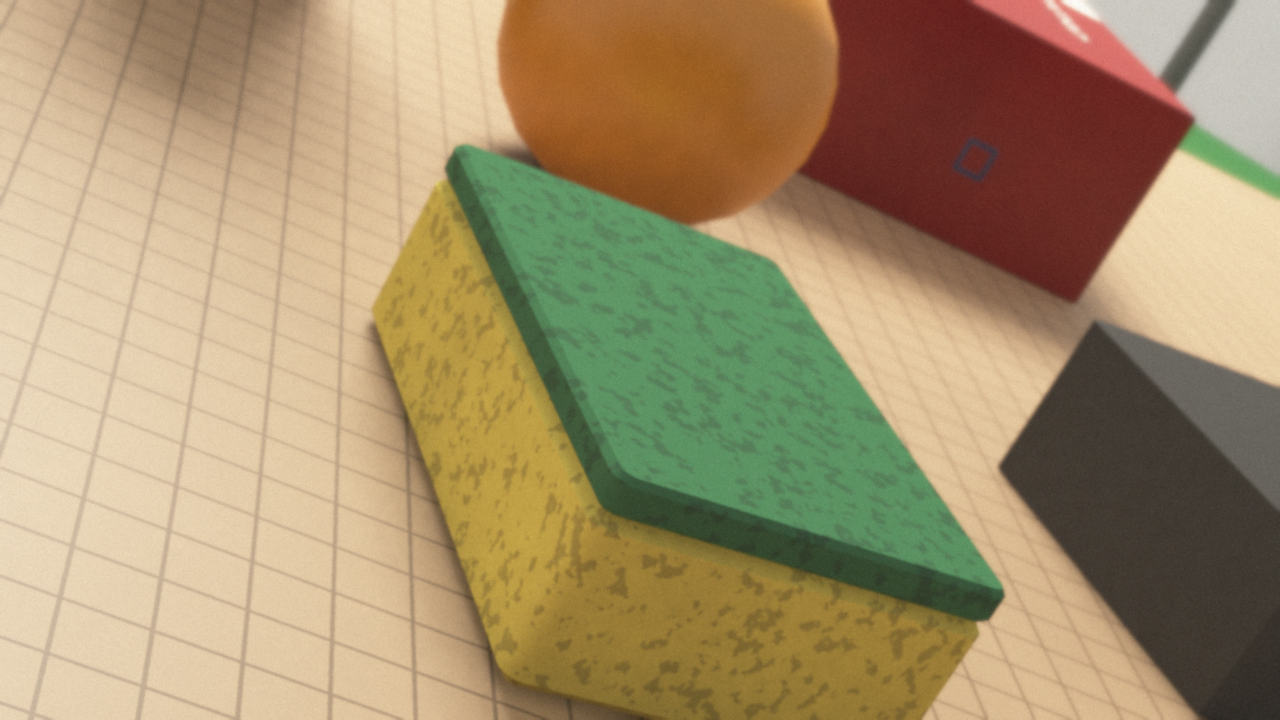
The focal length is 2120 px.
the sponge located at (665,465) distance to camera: 0.28 m.
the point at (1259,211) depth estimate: 0.92 m.
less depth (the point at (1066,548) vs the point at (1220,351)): The point at (1066,548).
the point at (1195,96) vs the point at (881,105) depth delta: 2.43 m.
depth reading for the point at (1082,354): 0.44 m.
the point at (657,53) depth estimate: 0.43 m.
